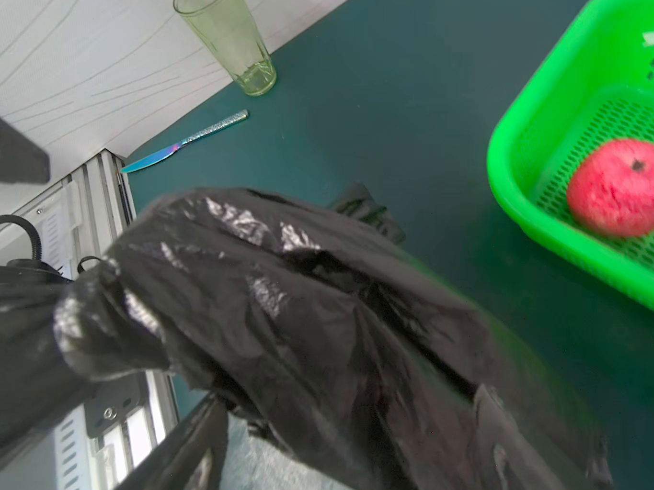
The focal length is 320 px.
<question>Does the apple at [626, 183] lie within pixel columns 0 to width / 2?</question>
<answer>No</answer>
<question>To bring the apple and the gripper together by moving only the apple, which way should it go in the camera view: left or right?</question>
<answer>Left</answer>
